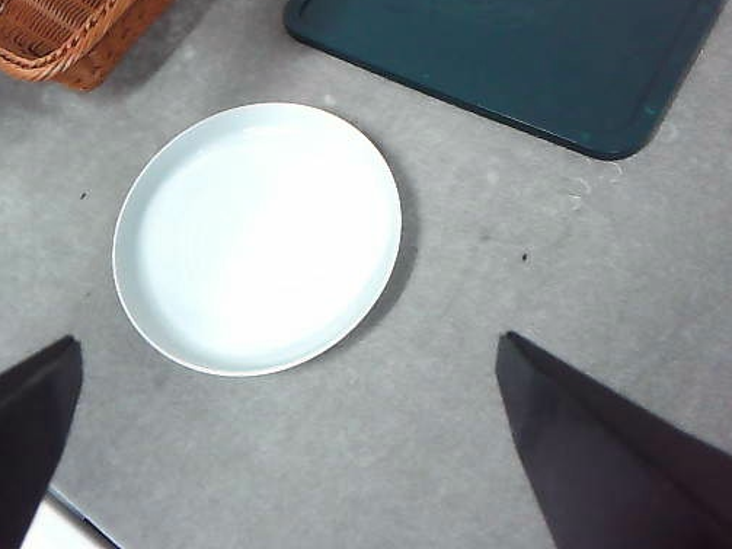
Which way along the left-right axis of the frame is the white plate @ (256, 239) from the hand?
left
Horizontally in the photo, is the path from the tray @ (561, 32) to the white plate @ (256, 239) to the right or to the left?
left
Down or up: in the picture, where is the tray @ (561, 32) compared with the white plate @ (256, 239)?
up
